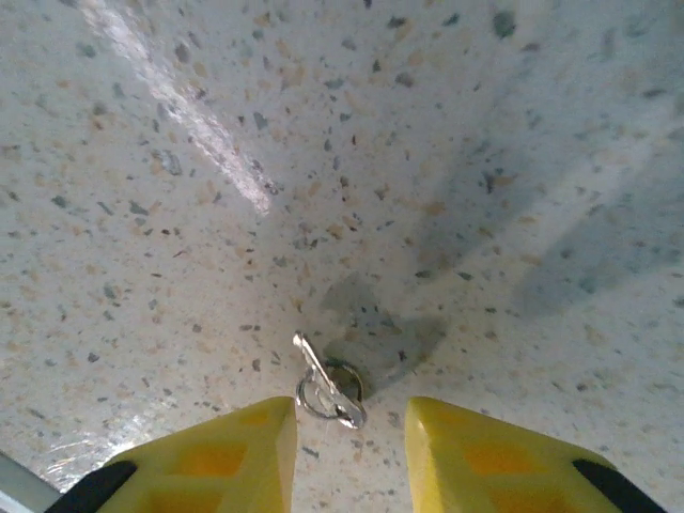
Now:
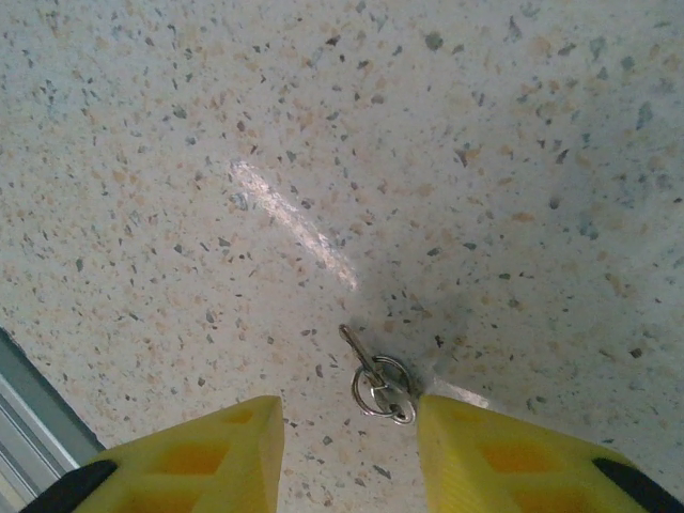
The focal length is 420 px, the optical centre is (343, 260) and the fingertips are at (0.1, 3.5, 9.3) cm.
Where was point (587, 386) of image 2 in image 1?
[531, 406]
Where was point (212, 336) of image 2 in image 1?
[111, 313]
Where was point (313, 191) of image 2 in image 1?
[285, 174]
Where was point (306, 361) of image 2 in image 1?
[241, 354]
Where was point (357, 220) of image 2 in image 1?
[338, 222]
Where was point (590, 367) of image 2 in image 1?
[538, 393]
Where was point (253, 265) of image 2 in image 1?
[183, 245]
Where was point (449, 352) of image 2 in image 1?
[410, 366]
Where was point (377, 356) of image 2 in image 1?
[330, 361]
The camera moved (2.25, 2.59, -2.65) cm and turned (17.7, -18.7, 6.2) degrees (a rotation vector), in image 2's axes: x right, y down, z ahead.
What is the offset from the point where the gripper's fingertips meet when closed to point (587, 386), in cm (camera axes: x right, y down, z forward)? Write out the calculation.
In image 1: (531, 406)
Lens distortion: small
Corrected for the turn = (531, 406) rotated by (-17.7, 18.7, -6.2) degrees = (836, 606)
Shift in x = 836 - 587 = 249 px
Pixels from centre = 836 - 343 = 493 px
Depth = (focal length × move right - pixels from centre × move ahead) / shift = (420 × 2.25 - 493 × (-2.65)) / 249 = (945 - (-1306.45)) / 249 = 2251.45 / 249 = 9.0 cm
Right of the camera = (x - centre x) × depth / focal length = (587 - 343) × 9.0 / 420 = 5.2 cm
Down from the camera = (y - centre y) × depth / focal length = (386 - 260) × 9.0 / 420 = 2.7 cm
From the fingertips = (right, down, depth) - fingertips = (5.2, 2.7, 9.0) - (0.1, 3.5, 9.3) = (5.1, -0.8, -0.3) cm
Would the fingertips close on that exact spot? no
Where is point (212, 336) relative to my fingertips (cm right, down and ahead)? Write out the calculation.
In image 1: (111, 313)
Lens distortion: small
Corrected for the turn = (111, 313) rotated by (-17.7, 18.7, -6.2) degrees = (268, 459)
Shift in y = 459 - 336 = 123 px
Pixels from centre = 459 - 260 = 199 px
Depth = (focal length × move down - pixels from centre × move ahead) / shift = (420 × 2.59 - 199 × (-2.65)) / 123 = (1087.8 - (-527.35)) / 123 = 1615.15 / 123 = 13.1 cm
Right of the camera = (x - centre x) × depth / focal length = (212 - 343) × 13.1 / 420 = -4.1 cm
Down from the camera = (y - centre y) × depth / focal length = (336 - 260) × 13.1 / 420 = 2.4 cm
From the fingertips = (right, down, depth) - fingertips = (-4.1, 2.4, 13.1) - (0.1, 3.5, 9.3) = (-4.2, -1.1, 3.8) cm
Would the fingertips close on that exact spot? no
